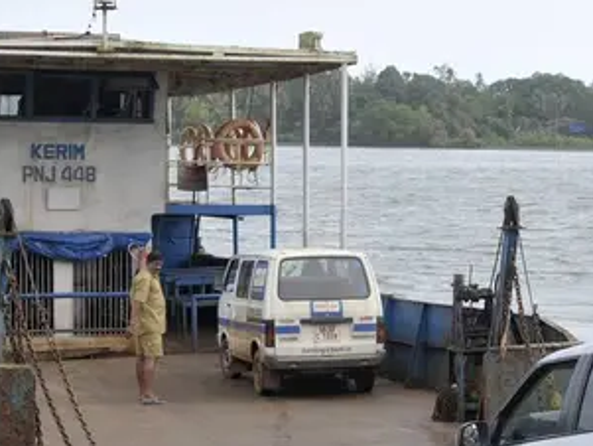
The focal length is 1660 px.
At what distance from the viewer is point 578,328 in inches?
1430

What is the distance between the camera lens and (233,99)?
26.1 m

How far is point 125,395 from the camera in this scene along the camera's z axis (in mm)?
17024

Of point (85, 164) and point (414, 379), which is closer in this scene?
point (414, 379)

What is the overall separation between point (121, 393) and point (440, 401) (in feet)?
11.9

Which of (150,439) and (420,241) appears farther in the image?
(420,241)

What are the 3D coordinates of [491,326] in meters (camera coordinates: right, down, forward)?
(1.83, 0.97, 15.56)

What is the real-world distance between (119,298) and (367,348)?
16.6ft

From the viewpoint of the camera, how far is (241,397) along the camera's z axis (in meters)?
16.9

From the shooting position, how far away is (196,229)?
24.9m

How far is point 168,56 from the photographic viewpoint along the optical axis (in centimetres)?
1959

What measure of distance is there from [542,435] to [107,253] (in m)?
13.6

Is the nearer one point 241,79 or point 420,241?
point 241,79

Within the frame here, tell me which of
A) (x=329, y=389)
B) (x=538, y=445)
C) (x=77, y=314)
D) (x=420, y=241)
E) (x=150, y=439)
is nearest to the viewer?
(x=538, y=445)

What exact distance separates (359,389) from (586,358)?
9.62 m

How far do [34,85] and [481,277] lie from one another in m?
30.6

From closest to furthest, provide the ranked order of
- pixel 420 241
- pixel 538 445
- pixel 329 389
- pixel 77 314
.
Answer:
pixel 538 445, pixel 329 389, pixel 77 314, pixel 420 241

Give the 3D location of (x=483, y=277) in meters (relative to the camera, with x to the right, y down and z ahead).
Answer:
(5.69, 1.65, 50.38)

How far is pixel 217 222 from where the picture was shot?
70843mm

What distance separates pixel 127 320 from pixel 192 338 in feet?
2.98

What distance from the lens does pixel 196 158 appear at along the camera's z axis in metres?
23.4

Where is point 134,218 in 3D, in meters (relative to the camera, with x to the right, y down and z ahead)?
(-2.10, -0.06, 21.67)

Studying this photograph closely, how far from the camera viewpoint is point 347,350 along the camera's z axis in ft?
55.6
